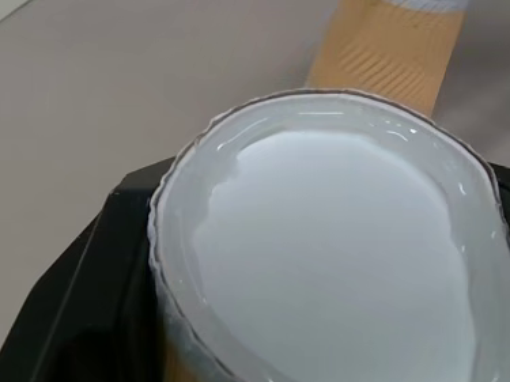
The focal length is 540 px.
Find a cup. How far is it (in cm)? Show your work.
Location: (388, 44)
Opposite edges: (335, 9), (451, 49)
Span in the image = √((451 − 335)² + (49 − 9)²) = 123 px
Actual span ≈ 5.5 cm
Depth = focal length × actual span ÷ span in the image = 540 × 5.5 ÷ 123 = 24.1 cm
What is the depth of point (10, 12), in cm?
31.3
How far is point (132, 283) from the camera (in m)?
0.062
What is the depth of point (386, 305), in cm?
6.5
